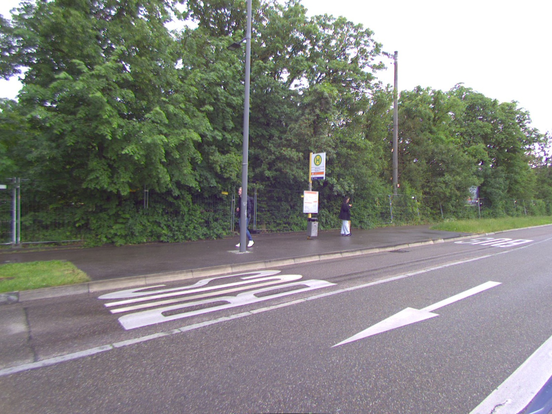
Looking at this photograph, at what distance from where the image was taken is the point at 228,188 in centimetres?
1408

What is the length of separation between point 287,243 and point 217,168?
3.68 m

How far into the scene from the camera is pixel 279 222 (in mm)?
16186

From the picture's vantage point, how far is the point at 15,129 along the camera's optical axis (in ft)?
41.0

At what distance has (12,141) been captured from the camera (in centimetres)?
1227

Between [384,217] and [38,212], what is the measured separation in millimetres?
18220

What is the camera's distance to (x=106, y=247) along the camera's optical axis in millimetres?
10594

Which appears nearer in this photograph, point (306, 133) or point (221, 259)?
point (221, 259)

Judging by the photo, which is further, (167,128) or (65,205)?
(65,205)

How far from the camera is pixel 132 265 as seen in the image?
7.84 metres

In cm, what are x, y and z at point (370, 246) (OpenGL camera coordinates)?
(323, -131, -1161)

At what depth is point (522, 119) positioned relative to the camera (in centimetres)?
3508

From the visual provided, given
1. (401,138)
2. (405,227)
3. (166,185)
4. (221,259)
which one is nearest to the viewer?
(221,259)

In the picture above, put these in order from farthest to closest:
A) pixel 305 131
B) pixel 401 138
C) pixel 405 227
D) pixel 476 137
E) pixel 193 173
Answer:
1. pixel 476 137
2. pixel 401 138
3. pixel 405 227
4. pixel 305 131
5. pixel 193 173

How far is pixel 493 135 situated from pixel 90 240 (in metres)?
36.2

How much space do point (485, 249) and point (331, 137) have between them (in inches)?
342

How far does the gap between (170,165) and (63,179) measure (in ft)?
9.61

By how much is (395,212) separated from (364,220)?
3251 millimetres

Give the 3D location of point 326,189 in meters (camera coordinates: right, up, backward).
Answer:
(2.63, 0.88, -17.80)

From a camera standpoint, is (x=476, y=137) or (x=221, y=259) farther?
(x=476, y=137)

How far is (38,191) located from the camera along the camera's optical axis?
10592 mm

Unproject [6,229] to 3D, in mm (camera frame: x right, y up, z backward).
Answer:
(-7870, -639, -10419)

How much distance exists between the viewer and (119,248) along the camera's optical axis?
10787 millimetres
